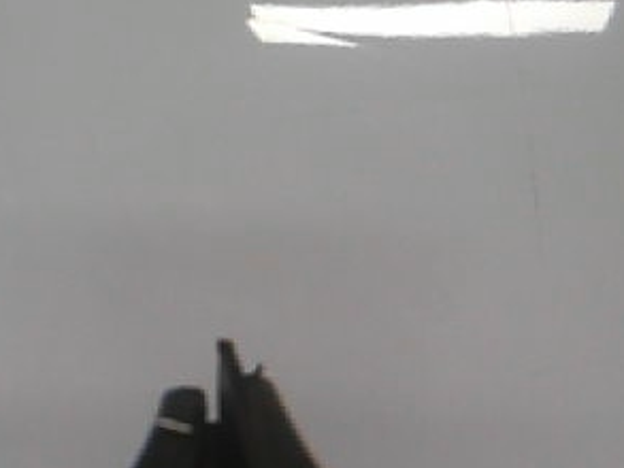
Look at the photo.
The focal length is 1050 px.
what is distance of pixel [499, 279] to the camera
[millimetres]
340 mm.
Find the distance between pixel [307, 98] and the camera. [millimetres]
339 mm.
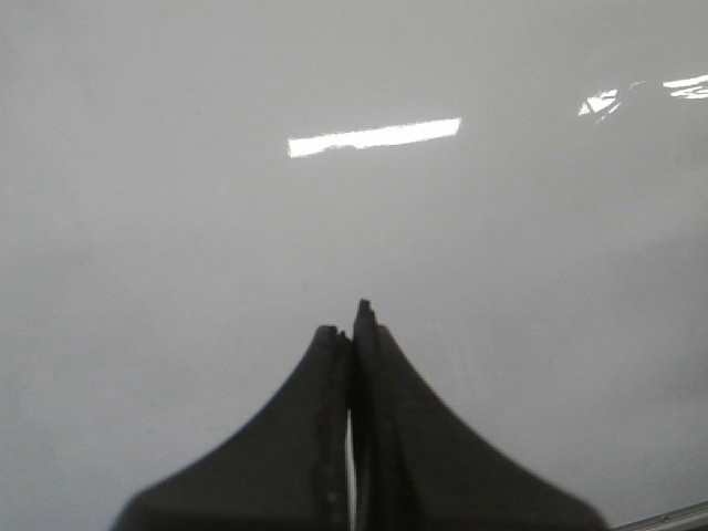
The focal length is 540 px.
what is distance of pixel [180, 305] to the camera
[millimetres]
343 mm.
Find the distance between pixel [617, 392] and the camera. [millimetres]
392 mm.
